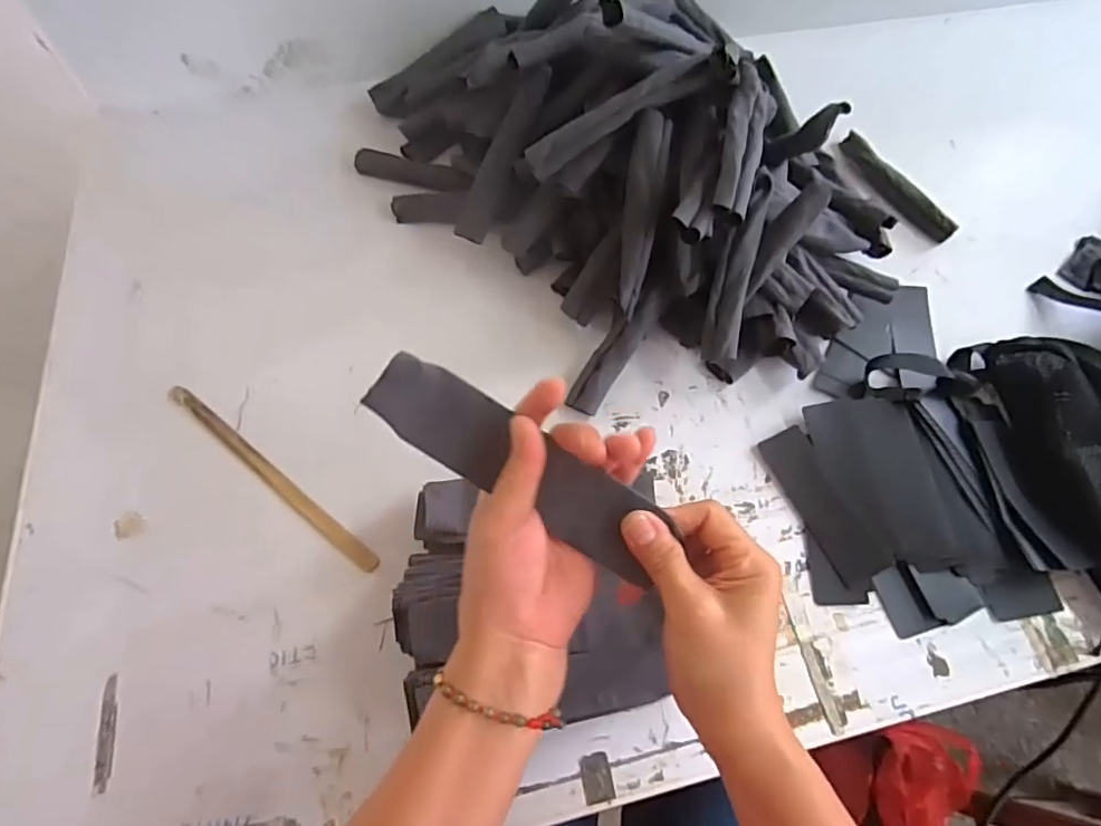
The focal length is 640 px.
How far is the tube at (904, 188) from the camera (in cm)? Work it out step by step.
Edges: (842, 139), (949, 238)
True size ≈ 17.3 cm
Size in the image = √((949 − 842)² + (238 − 139)²) = 146 px
Depth = focal length × true size ÷ size in the image = 640 × 17.3 ÷ 146 = 75.8 cm
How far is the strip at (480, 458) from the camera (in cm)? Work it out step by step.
Edges: (360, 399), (651, 586)
True size ≈ 18.7 cm
Size in the image = √((651 − 360)² + (586 − 399)²) = 346 px
Depth = focal length × true size ÷ size in the image = 640 × 18.7 ÷ 346 = 34.6 cm
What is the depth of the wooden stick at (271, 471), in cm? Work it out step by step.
Edges: (170, 389), (376, 569)
True size ≈ 24.7 cm
Size in the image = √((376 − 170)² + (569 − 389)²) = 274 px
Depth = focal length × true size ÷ size in the image = 640 × 24.7 ÷ 274 = 57.7 cm
